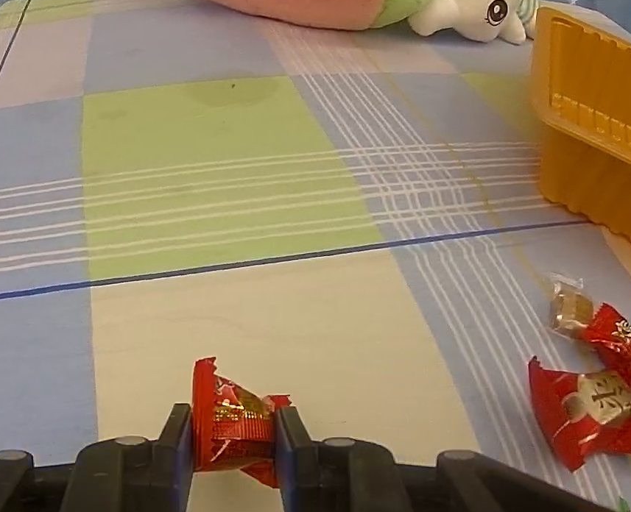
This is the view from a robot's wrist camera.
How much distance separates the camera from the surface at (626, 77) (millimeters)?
396 mm
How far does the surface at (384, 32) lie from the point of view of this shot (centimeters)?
47.8 cm
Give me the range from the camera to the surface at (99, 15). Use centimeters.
46.2 cm
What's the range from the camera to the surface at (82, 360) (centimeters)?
21.4 cm
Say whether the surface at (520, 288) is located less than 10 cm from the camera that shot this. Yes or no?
no
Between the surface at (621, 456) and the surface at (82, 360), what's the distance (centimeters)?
24.4 cm
